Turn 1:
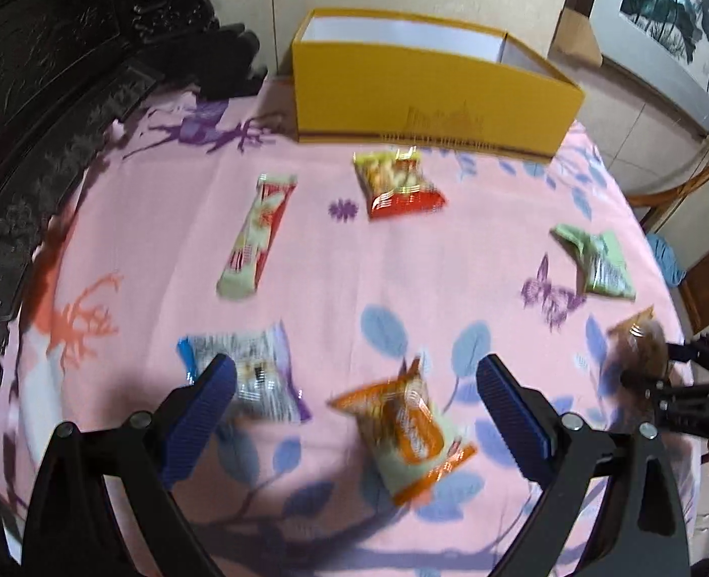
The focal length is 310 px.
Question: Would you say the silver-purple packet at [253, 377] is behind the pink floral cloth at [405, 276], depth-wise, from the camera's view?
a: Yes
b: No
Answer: b

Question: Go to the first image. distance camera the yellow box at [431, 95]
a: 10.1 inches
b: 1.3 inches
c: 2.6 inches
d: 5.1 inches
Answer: a

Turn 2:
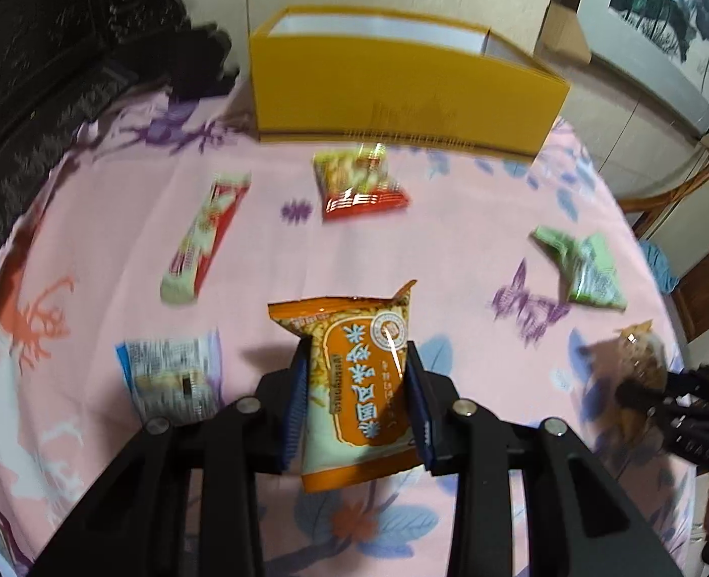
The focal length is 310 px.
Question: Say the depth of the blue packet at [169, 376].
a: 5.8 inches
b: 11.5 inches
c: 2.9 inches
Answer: a

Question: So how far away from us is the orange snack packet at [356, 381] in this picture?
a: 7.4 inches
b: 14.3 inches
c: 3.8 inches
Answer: c

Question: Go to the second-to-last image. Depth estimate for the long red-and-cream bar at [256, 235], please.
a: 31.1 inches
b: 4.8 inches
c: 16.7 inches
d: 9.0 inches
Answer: d

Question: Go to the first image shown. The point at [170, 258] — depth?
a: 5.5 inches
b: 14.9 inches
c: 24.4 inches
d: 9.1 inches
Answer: d

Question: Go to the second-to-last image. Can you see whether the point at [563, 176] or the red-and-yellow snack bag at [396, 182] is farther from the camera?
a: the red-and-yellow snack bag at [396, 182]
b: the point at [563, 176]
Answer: b

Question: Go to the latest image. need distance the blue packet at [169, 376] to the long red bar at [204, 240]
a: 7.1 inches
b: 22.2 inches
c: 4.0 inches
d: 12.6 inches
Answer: c

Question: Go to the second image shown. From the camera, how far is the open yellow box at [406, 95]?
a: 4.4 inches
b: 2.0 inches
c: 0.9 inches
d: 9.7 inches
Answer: d

